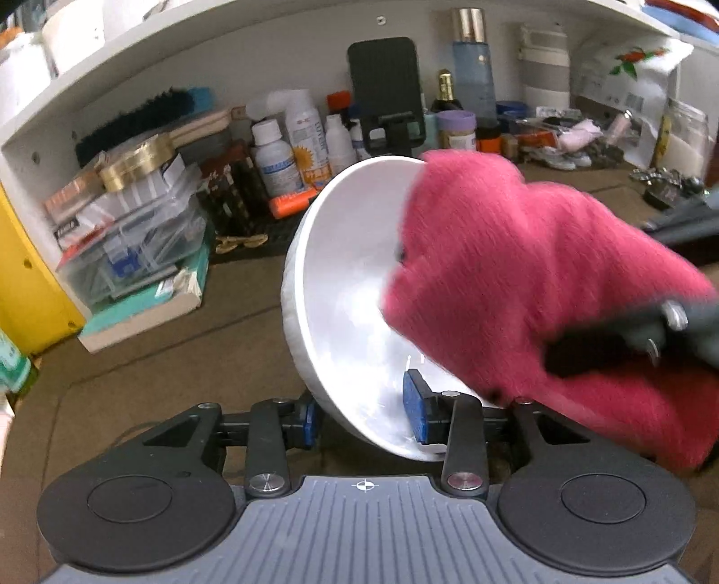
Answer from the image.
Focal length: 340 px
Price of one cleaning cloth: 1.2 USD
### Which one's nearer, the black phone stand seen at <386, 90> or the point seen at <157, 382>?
point seen at <157, 382>

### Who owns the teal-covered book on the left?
Can't tell from the photo.

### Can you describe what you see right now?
My gripper is holding a white bowl with a pinkish-red cloth held against it, in front of a cluttered shelf area with bottles, boxes and a black phone stand.

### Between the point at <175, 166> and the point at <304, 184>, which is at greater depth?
point at <304, 184>

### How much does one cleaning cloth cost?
1.2 USD

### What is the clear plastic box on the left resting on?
The clear plastic box is resting on a book with a teal cover.

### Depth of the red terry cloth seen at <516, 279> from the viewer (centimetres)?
9.3

